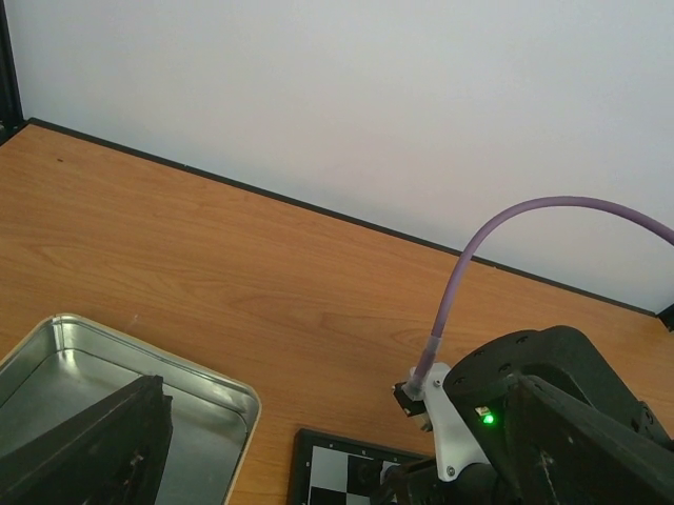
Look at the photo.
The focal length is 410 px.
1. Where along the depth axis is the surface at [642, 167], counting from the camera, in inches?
24.0 inches
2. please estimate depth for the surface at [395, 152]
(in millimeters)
599 millimeters
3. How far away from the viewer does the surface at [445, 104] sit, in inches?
21.6 inches
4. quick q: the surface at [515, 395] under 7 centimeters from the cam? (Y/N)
N
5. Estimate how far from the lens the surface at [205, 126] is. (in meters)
0.577 meters
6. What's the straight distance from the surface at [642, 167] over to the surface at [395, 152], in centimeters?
37.4 centimeters
